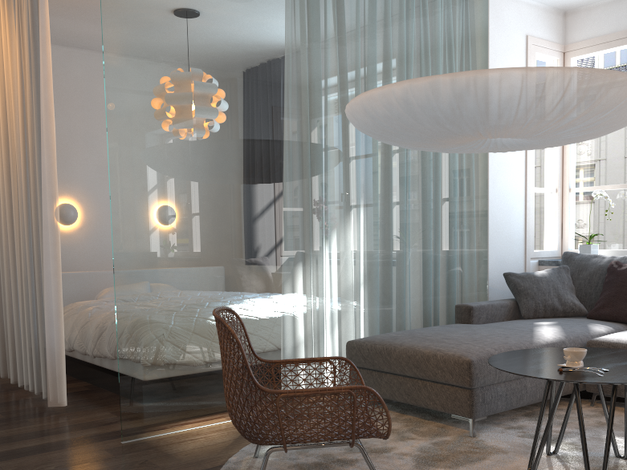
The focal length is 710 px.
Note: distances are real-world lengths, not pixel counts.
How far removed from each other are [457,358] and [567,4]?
3.47 metres

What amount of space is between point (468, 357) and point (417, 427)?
0.49m

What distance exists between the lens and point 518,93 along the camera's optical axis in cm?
283

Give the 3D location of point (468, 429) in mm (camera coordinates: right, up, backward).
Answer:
(797, -999, -3547)

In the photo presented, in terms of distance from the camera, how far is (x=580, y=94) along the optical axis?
2843 mm

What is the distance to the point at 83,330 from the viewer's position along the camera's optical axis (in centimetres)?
486

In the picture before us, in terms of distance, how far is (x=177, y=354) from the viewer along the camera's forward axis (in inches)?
146

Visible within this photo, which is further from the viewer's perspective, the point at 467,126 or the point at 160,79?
the point at 160,79

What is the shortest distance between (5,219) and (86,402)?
4.57 ft

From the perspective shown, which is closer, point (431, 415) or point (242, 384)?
point (242, 384)

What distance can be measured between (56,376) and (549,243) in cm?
3877

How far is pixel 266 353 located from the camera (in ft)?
13.3

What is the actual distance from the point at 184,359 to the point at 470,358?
4.89 ft

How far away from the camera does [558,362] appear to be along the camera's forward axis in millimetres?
2861

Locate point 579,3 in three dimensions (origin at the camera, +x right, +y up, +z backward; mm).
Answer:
(2061, 1785, -5633)

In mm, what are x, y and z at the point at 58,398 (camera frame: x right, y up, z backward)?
(-1492, -955, -4137)

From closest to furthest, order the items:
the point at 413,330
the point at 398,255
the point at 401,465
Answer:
1. the point at 401,465
2. the point at 413,330
3. the point at 398,255

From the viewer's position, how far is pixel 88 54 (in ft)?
22.6

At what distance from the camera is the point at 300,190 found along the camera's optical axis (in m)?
4.22

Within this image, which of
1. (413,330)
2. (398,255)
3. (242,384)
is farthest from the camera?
(398,255)

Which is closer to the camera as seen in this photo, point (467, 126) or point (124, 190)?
point (467, 126)

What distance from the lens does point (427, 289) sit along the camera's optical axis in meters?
4.86

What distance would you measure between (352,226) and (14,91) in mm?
2303
